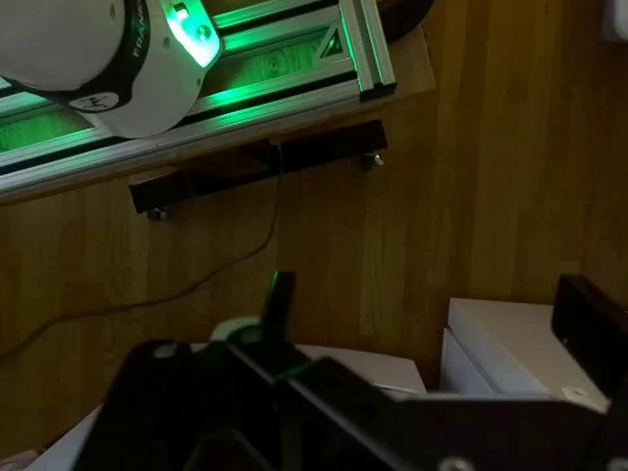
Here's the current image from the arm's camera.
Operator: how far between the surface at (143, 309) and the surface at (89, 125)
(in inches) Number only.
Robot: 34.6
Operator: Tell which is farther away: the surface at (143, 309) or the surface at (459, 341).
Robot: surface at (143, 309)
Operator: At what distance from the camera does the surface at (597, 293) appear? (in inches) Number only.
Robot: 5.3
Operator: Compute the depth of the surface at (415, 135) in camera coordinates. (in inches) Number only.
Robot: 48.5
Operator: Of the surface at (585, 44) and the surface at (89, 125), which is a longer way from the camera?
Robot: surface at (585, 44)
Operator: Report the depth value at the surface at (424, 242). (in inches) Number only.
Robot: 48.8
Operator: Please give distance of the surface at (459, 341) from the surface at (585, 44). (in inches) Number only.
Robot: 32.3
